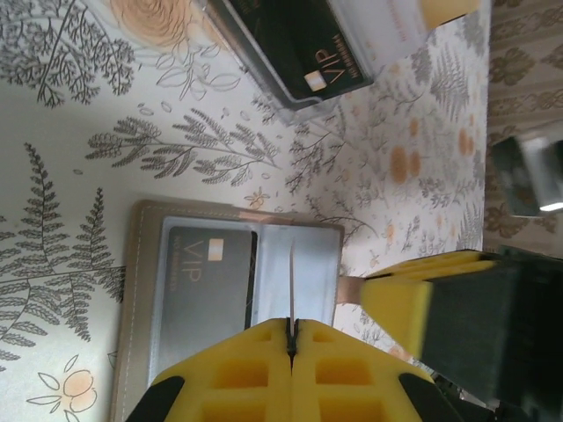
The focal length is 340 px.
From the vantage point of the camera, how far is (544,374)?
5.44 inches

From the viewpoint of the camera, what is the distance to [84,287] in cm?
13.6

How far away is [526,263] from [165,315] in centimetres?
15.8

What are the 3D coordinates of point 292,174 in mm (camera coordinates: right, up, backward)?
(5, 24, -225)

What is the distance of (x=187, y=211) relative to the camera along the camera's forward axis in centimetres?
16.9

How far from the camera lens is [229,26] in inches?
7.01

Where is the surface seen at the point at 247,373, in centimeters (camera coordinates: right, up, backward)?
(-0.8, -3.4, -7.1)

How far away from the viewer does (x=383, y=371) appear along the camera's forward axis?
0.210ft

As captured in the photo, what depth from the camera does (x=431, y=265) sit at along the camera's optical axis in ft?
0.59

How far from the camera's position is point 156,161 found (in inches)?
6.14

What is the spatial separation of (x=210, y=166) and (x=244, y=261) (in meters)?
0.05

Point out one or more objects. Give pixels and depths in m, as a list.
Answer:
- card holder (132, 290): 0.147 m
- dark card (202, 281): 0.167 m

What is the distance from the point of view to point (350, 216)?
0.28 metres

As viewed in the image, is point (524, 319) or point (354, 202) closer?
point (524, 319)

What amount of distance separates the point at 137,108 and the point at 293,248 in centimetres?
11.6

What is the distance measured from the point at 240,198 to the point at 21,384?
122mm

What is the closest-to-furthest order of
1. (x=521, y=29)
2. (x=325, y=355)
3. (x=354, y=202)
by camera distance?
(x=325, y=355) < (x=354, y=202) < (x=521, y=29)

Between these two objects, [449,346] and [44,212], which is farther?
[449,346]
